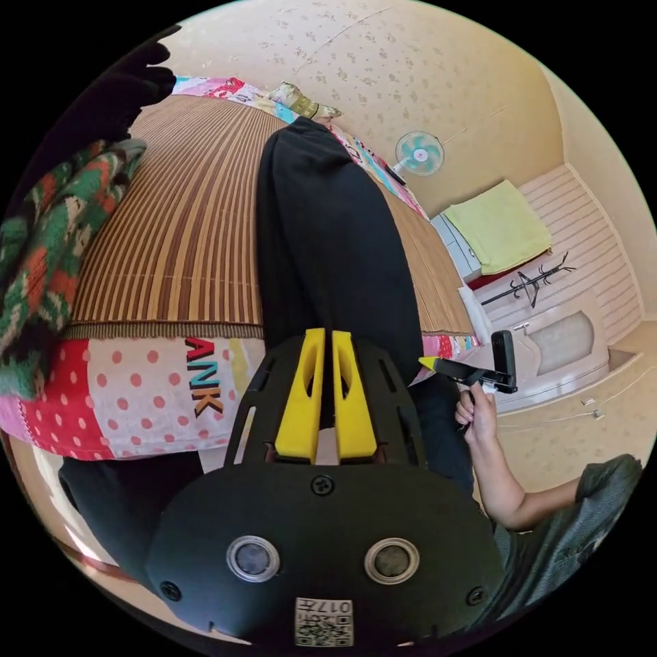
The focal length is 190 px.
pixel (172, 346) range from camera = 110 millimeters
foreground pick, pixel (272, 390) vs pixel (227, 244) = pixel (272, 390)
pixel (480, 261) z-depth = 1464 millimeters
pixel (423, 272) camera range = 552 millimeters
